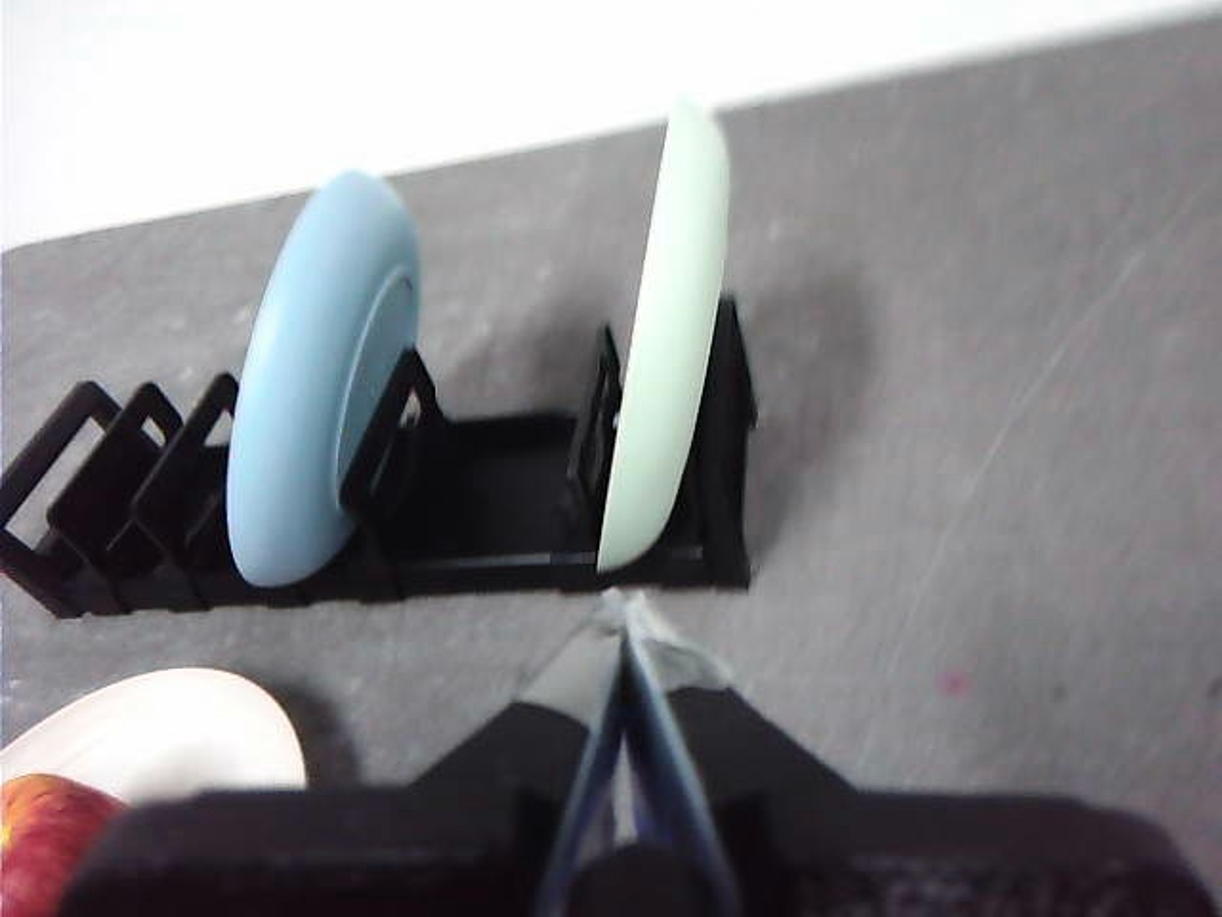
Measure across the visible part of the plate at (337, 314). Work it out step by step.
Real size ≈ 18.7 cm
Edges: (252, 583), (383, 182)
Size in the image = sqrt((383 - 252)^2 + (583 - 182)^2) = 422 px
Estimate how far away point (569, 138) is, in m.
0.774
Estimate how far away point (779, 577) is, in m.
0.395
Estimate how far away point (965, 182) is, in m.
0.574
